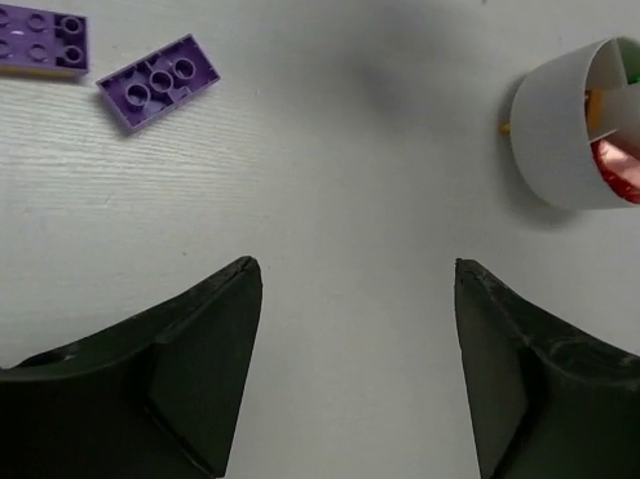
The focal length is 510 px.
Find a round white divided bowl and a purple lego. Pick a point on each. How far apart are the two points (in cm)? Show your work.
Round white divided bowl: at (552, 142), depth ≈ 41.9 cm
Purple lego: at (26, 40), depth ≈ 26.3 cm
Offset across the image ≈ 33.2 cm
Depth offset = 41.9 - 26.3 = 15.6 cm
Straight-line distance = √(offset across the image² + depth offset²) = √(33.2² + 15.6²) = 36.7 cm
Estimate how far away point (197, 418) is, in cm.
9.8
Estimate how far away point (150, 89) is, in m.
0.296
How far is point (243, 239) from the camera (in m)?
0.340
